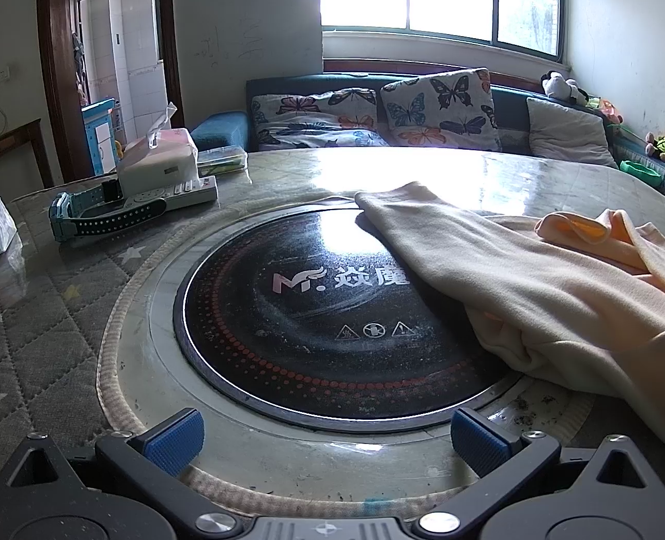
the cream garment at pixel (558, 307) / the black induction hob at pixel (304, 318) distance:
138 mm
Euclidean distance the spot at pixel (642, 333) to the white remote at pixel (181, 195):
364 mm
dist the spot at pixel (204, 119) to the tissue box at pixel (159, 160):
1751 mm
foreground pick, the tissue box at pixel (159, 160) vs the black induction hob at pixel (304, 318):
the black induction hob
